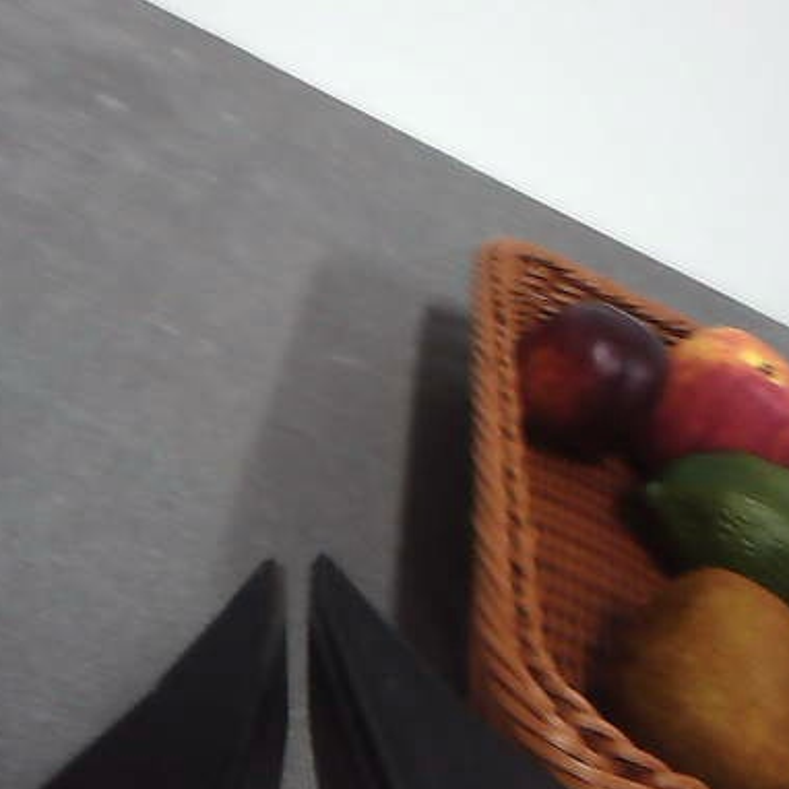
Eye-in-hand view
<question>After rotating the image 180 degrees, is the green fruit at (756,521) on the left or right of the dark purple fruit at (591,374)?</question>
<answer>Left.</answer>
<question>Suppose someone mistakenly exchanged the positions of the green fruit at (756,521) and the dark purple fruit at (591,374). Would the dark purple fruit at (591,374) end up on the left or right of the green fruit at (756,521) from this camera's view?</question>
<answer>Right.</answer>
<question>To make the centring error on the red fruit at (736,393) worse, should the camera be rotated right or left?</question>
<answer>Left.</answer>
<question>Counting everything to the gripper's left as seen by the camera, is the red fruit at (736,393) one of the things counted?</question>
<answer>No.</answer>
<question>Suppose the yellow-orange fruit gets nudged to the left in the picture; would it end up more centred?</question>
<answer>Yes.</answer>
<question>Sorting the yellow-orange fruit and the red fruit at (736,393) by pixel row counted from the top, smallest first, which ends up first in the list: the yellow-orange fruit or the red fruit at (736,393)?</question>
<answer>The red fruit.</answer>
